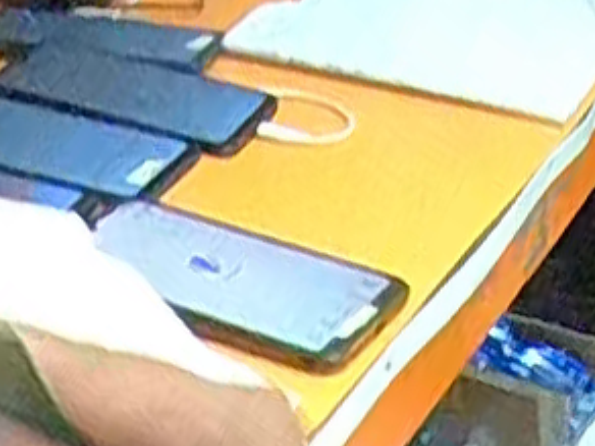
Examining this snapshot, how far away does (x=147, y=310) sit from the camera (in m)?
0.514

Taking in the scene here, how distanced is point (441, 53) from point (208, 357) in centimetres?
55.1

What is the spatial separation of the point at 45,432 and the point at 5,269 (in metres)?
0.262

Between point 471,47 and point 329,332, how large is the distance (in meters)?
0.490

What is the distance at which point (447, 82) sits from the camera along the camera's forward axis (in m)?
1.039

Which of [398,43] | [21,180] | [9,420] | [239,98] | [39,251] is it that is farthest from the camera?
[398,43]

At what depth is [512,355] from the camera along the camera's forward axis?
1201mm

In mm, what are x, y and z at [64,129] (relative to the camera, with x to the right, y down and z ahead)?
(-133, -54, 717)

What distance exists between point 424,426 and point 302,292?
1.807 ft

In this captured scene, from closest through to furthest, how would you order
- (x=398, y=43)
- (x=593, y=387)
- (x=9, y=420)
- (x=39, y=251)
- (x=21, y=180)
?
(x=9, y=420)
(x=39, y=251)
(x=21, y=180)
(x=398, y=43)
(x=593, y=387)

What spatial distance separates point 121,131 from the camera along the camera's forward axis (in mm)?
716

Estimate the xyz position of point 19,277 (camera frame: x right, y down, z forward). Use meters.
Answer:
(-0.112, 0.023, 0.505)

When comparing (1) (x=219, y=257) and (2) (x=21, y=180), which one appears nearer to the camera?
(1) (x=219, y=257)

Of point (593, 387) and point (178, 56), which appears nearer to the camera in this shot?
point (178, 56)

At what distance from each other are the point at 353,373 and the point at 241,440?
28.0 cm

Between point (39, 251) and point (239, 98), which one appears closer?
point (39, 251)

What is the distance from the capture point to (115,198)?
0.651 m

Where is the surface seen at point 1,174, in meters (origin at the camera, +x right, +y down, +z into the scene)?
(-0.159, -0.026, 0.676)

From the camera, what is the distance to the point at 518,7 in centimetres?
90.1

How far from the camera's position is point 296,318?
55.7 centimetres

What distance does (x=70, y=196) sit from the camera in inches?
25.59

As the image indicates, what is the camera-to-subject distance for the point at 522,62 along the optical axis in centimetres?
95.3

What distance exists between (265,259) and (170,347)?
0.087m
